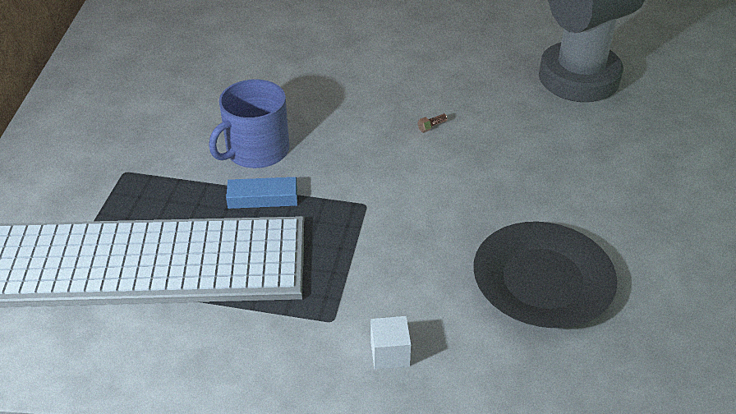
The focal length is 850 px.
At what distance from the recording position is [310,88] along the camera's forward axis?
131.7 centimetres

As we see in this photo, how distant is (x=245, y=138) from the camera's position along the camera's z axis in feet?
3.76

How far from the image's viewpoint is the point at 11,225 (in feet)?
3.55

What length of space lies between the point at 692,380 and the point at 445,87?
23.21 inches

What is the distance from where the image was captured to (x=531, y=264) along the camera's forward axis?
1046 millimetres

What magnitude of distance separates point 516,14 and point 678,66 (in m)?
0.29

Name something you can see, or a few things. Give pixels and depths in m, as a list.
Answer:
- block (390, 342): 0.916 m
- plate (545, 274): 1.034 m
- keyboard (151, 261): 1.032 m

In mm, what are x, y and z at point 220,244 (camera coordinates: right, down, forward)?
(-183, 46, 1056)

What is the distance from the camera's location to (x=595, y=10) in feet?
3.85

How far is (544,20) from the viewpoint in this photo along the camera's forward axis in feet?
4.78

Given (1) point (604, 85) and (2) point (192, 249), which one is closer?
(2) point (192, 249)

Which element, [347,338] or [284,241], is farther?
[284,241]

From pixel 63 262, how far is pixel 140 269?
0.314 feet

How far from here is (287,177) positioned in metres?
1.14

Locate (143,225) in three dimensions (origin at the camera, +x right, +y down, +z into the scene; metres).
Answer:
(-0.285, 0.023, 1.076)

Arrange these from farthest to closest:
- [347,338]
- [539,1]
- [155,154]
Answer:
[539,1] → [155,154] → [347,338]

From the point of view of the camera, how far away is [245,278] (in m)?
1.01

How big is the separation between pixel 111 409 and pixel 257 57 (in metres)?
0.67
